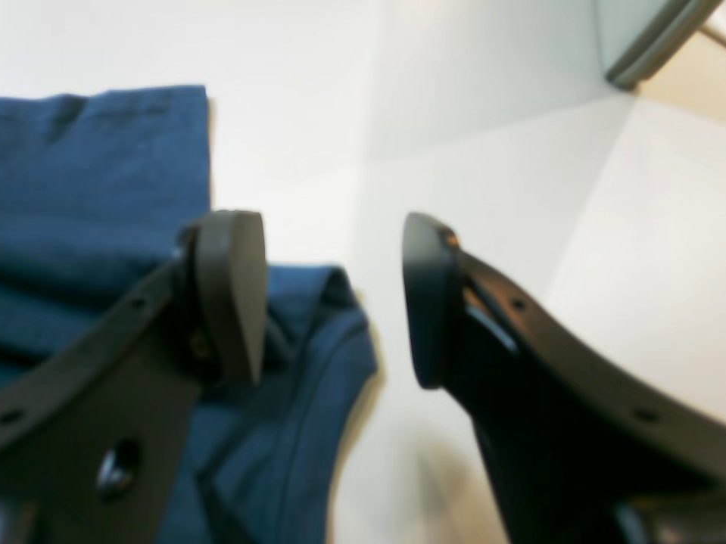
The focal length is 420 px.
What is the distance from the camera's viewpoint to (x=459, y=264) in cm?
8.9

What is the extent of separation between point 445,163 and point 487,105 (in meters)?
0.058

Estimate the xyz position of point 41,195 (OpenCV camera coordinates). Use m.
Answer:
(-0.161, -0.038, 0.195)

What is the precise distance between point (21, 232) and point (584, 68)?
0.356 metres

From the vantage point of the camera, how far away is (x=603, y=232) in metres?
0.253

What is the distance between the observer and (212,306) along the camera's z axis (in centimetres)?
8.3

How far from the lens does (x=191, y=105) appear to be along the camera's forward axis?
230 mm

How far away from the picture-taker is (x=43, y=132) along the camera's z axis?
20.8 cm

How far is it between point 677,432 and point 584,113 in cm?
28.8

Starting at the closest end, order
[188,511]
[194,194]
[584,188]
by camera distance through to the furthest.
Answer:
[188,511], [194,194], [584,188]

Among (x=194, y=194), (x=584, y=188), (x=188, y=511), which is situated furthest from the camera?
(x=584, y=188)

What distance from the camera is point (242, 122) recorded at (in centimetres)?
23.4

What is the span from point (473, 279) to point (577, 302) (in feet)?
0.563

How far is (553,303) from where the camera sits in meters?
0.228

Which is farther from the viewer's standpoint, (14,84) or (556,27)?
(556,27)

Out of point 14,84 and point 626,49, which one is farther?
point 626,49

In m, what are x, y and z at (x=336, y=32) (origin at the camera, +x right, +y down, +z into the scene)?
(-0.018, -0.159, 0.274)

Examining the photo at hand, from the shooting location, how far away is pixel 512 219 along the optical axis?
0.244m

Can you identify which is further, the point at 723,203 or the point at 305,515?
the point at 723,203

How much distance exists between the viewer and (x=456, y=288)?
0.089 metres

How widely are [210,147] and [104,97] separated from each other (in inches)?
2.65

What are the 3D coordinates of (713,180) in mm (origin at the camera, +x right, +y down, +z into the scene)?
(228, -60, 286)

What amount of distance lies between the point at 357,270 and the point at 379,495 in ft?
0.340
